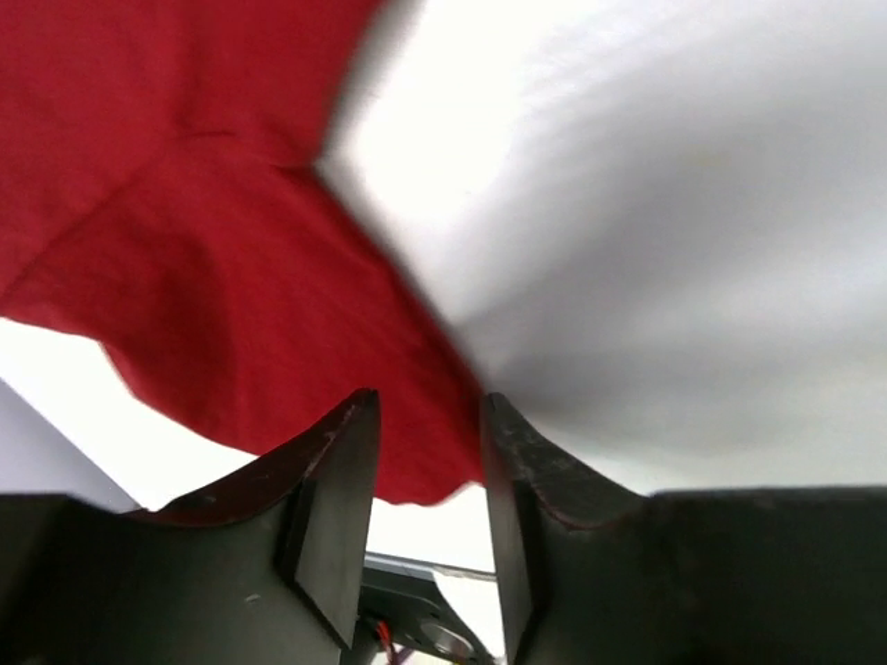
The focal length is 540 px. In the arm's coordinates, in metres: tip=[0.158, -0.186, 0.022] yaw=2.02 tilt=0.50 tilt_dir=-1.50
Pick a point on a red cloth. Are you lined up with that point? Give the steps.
Red cloth: at (173, 234)
Spot straight below the gripper: (436, 385)
Offset right in the picture ≈ -0.089 m
Offset up in the picture ≈ 0.026 m
Picture right, in the arm's axes = (cos(yaw), sin(yaw)) = (cos(2.02), sin(2.02)) = (-0.434, 0.901)
Picture up, in the arm's axes = (-sin(yaw), cos(yaw)) = (-0.901, -0.434)
Move = offset right × picture right + offset up × picture up = -0.089 × (-0.434, 0.901) + 0.026 × (-0.901, -0.434) = (0.015, -0.091) m
Target = tip + move = (0.158, -0.186) + (0.015, -0.091) = (0.173, -0.277) m
Length of the move = √(0.015² + (-0.091)²) = 0.092 m
Lined up (within 0.02 m)? 0.092 ≥ 0.02, so no
